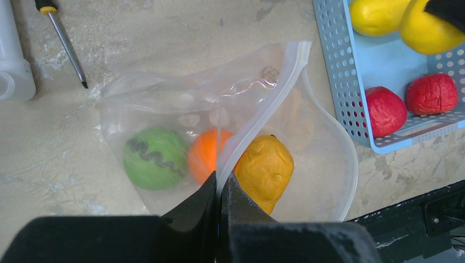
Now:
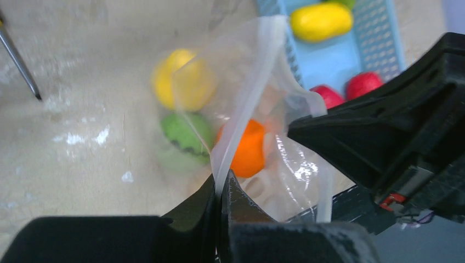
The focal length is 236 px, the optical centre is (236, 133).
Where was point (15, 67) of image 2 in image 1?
[65, 54]
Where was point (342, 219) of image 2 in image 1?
[387, 235]
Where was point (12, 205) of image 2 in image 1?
[58, 187]
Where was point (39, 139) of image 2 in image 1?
[83, 126]
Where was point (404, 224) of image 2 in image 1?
[461, 251]
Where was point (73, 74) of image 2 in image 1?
[118, 63]
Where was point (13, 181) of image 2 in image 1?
[60, 164]
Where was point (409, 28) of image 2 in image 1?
out of view
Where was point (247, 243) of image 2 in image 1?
on the gripper
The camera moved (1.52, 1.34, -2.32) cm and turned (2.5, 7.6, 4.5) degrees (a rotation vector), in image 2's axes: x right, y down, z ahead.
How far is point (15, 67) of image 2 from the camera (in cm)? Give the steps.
Same point in image 1: (65, 54)
Lens distortion: small
Without the rotation = (65, 54) rotated by (-2.5, -7.6, -4.5) degrees = (9, 73)
Disparity in x = 9 - 15 = -6 px, too small to triangulate
Estimated depth ~ 30.3 cm
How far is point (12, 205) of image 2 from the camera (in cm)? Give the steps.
Same point in image 1: (58, 187)
Lens distortion: small
Without the rotation = (58, 187) rotated by (-2.5, -7.6, -4.5) degrees = (6, 222)
Disparity in y = 222 - 205 = 17 px
Pixels from centre = 222 - 133 = 89 px
Depth = (focal length * move down - pixels from centre * move ahead) / disparity = (236 * 1.34 - 89 * (-2.32)) / 17 = (316.24 - (-206.48)) / 17 = 522.72 / 17 = 30.7 cm
